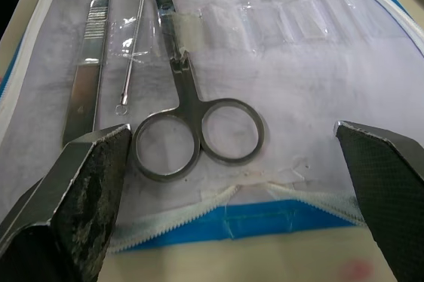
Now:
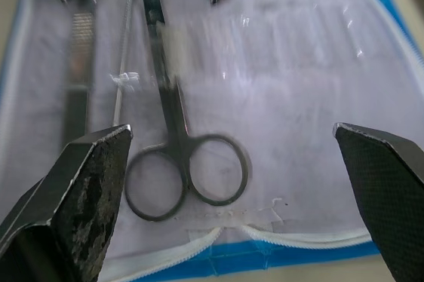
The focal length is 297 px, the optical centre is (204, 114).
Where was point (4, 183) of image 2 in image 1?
[6, 146]
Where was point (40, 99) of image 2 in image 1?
[52, 73]
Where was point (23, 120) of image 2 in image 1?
[33, 90]
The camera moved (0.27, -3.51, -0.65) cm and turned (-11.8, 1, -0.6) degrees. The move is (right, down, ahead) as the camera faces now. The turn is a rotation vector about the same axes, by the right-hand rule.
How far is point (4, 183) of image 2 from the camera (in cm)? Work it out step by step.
Match in image 1: (6, 146)
Lens distortion: small
Without the rotation = (6, 146) rotated by (11.8, -1, 0.6) degrees = (-2, 82)
Parallax in y = 82 - 183 = -101 px
Pixels from centre = 82 - 114 = -32 px
Depth = (focal length * move down - pixels from centre * move ahead) / parallax = (297 * (-3.51) - (-32) * (-0.65)) / (-101) = (-1042.47 - 20.8) / (-101) = -1063.27 / (-101) = 10.5 cm
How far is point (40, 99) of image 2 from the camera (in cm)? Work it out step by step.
Match in image 1: (52, 73)
Lens distortion: small
Without the rotation = (52, 73) rotated by (11.8, -1, 0.6) degrees = (38, 5)
Parallax in y = 5 - 99 = -94 px
Pixels from centre = 5 - 114 = -109 px
Depth = (focal length * move down - pixels from centre * move ahead) / parallax = (297 * (-3.51) - (-109) * (-0.65)) / (-94) = (-1042.47 - 70.85) / (-94) = -1113.32 / (-94) = 11.8 cm
